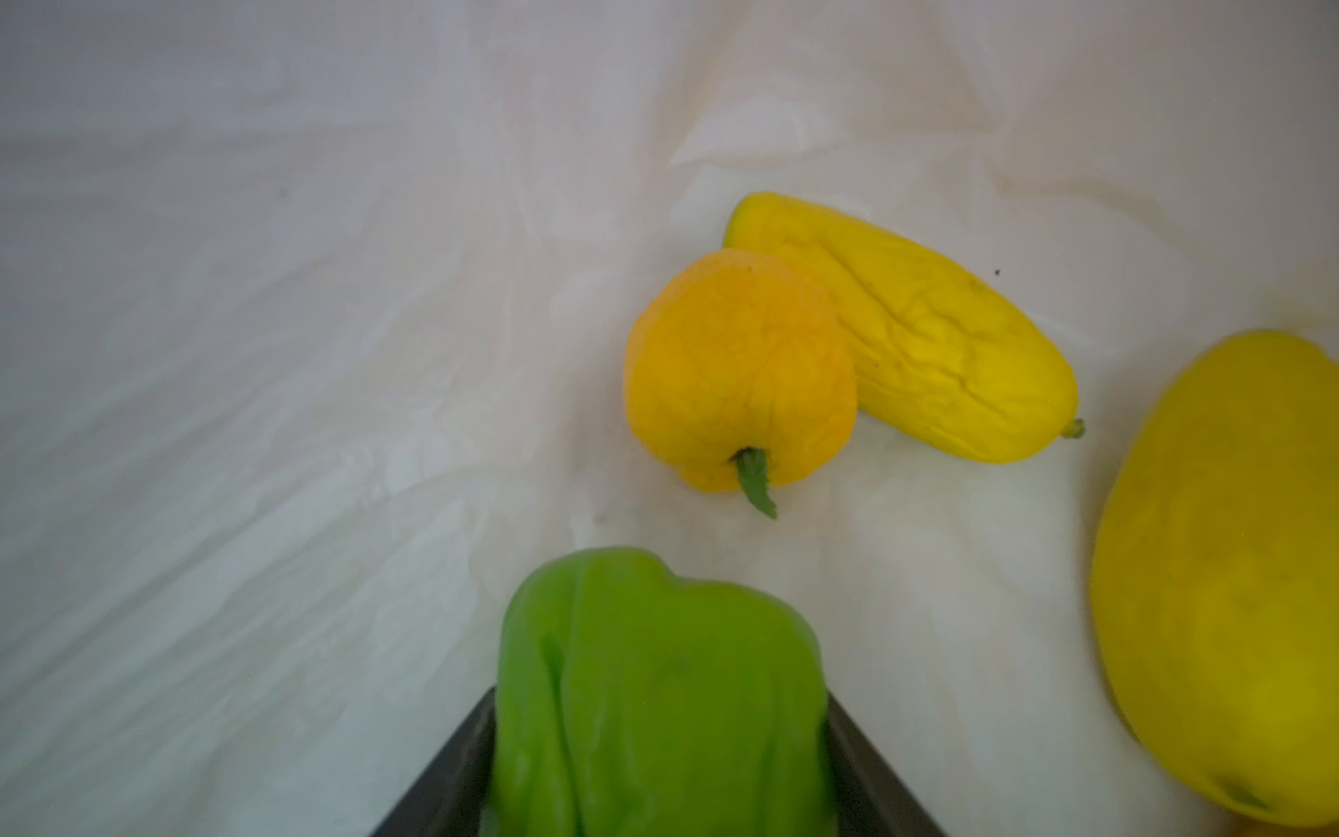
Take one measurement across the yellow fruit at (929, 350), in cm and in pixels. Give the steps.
Physical size ≈ 12.0 cm
Endpoints: (735, 210), (1053, 439)
Size in pixels = sqrt((1053 - 735)^2 + (439 - 210)^2) = 392 px
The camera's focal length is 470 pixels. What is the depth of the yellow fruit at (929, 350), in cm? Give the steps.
Distance from the camera = focal length * physical size / size in pixels = 470 * 12.0 / 392 = 14.4 cm
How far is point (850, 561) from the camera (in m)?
0.144
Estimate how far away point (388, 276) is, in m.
0.194
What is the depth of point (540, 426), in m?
0.164
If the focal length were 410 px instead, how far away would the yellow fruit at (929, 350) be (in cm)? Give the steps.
Distance from the camera = focal length * physical size / size in pixels = 410 * 12.0 / 392 = 12.6 cm
